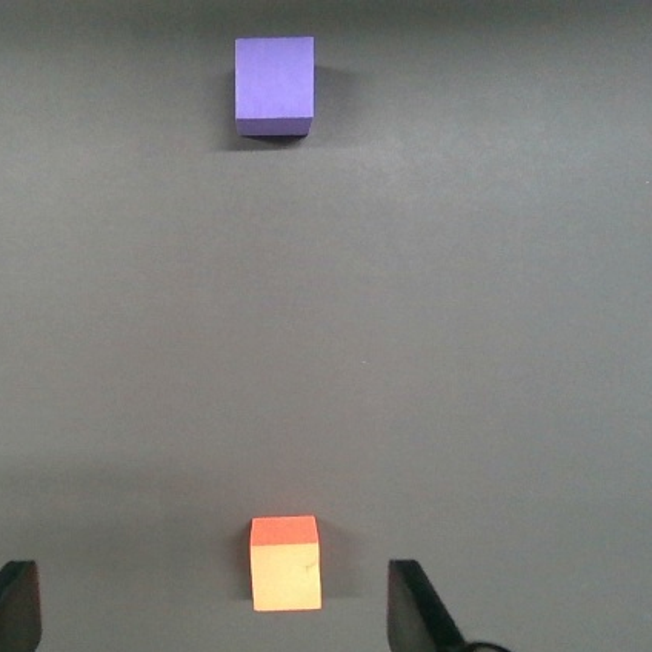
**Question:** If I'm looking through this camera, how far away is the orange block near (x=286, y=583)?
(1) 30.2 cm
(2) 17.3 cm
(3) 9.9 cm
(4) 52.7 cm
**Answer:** 4

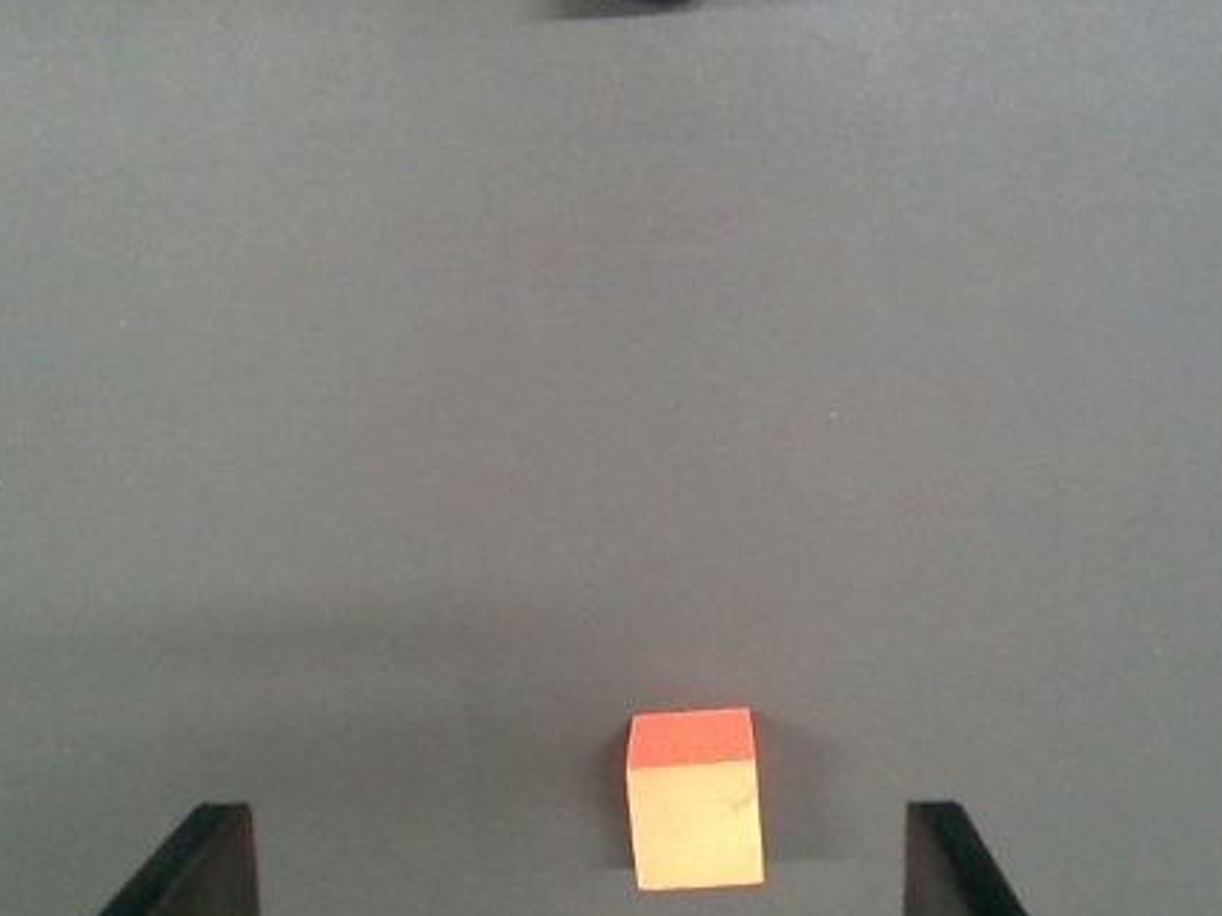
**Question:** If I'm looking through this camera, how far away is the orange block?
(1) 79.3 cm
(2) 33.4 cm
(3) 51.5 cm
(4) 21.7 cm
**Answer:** 3

